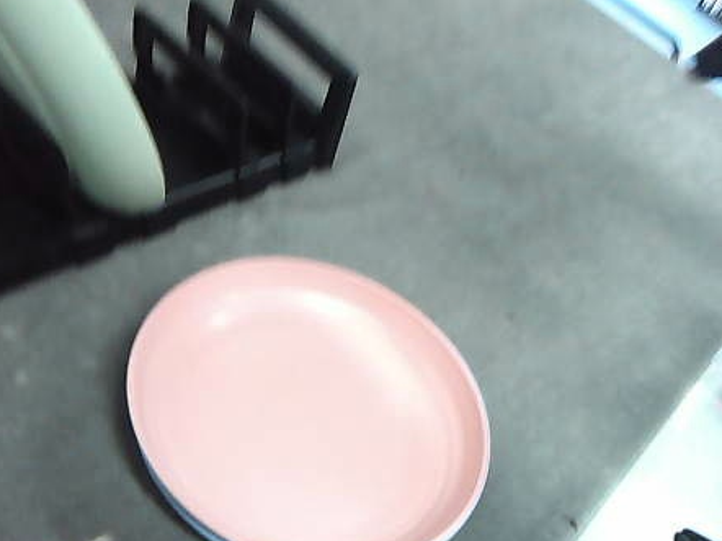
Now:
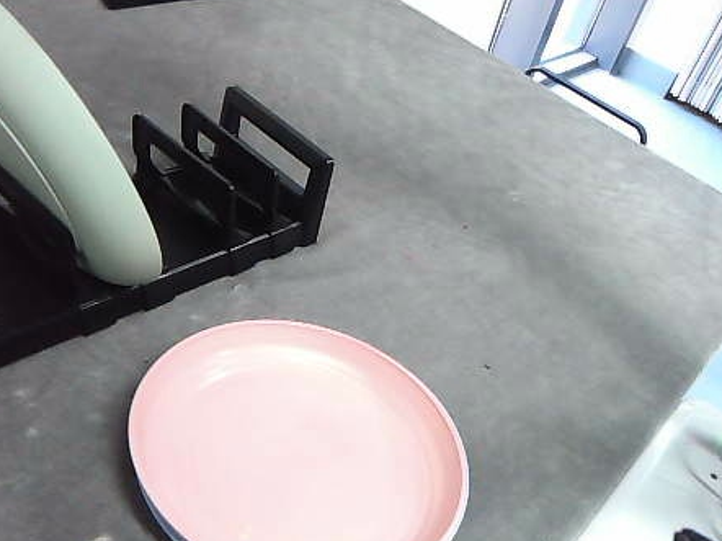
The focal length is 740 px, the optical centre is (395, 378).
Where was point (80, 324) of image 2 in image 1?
[73, 255]
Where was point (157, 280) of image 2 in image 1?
[159, 210]
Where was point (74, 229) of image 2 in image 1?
[66, 148]
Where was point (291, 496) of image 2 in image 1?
[301, 458]
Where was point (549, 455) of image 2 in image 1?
[573, 418]
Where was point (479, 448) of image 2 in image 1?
[500, 409]
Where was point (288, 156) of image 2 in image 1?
[304, 63]
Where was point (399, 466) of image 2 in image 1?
[416, 428]
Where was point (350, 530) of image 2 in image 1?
[363, 498]
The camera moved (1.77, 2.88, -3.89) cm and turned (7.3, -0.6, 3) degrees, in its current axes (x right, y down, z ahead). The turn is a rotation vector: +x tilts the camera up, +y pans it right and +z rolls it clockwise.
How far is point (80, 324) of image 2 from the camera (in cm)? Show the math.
Match in image 1: (73, 255)
Lens distortion: small
With the camera's turn undone = (73, 255) rotated by (-7.3, 0.6, -3) degrees = (82, 367)
Shift in y = 367 − 324 = 43 px
Pixels from centre = 367 − 378 = -11 px
Depth = (focal length × move down − pixels from centre × move ahead) ÷ shift = (740 × 2.88 − (-11) × (-3.89)) ÷ 43 = (2131.2 − 42.79) ÷ 43 = 2088.41 ÷ 43 = 48.6 cm
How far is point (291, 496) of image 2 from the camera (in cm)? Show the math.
Match in image 1: (301, 458)
Lens distortion: small
With the camera's turn undone = (301, 458) rotated by (-7.3, 0.6, -3) degrees = (314, 560)
Shift in y = 560 − 496 = 64 px
Pixels from centre = 560 − 378 = 182 px
Depth = (focal length × move down − pixels from centre × move ahead) ÷ shift = (740 × 2.88 − 182 × (-3.89)) ÷ 64 = (2131.2 − (-707.98)) ÷ 64 = 2839.18 ÷ 64 = 44.4 cm
